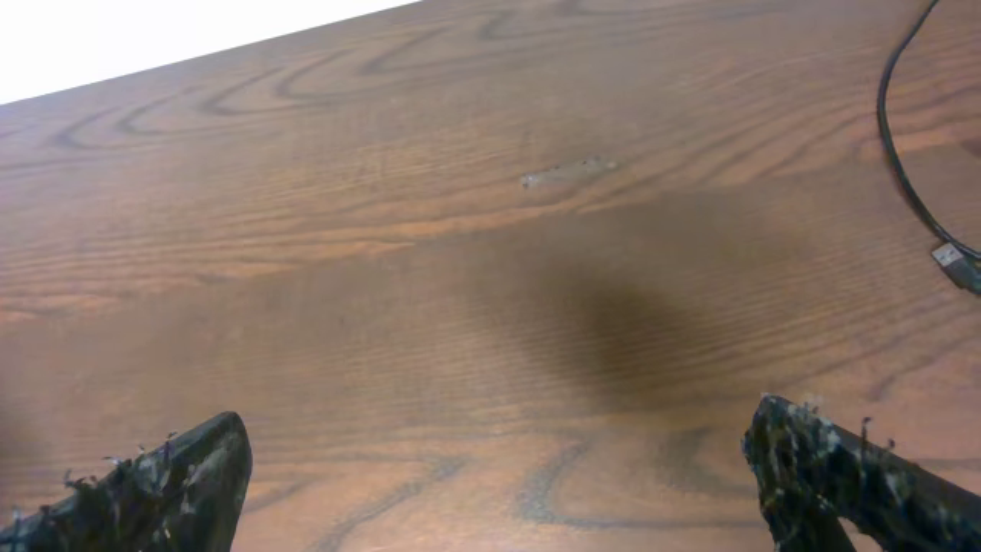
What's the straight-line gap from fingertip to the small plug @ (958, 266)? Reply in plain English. The separation between the fingertips and the small plug @ (958, 266) measures 399 mm.
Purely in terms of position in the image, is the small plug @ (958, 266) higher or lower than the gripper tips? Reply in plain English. In the image, the small plug @ (958, 266) appears higher than the gripper tips.
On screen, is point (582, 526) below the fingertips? Yes.
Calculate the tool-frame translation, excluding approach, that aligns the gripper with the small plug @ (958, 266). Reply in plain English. The sideways and vertical offset from the gripper's axis to the small plug @ (958, 266) is 317 mm right and 62 mm down.
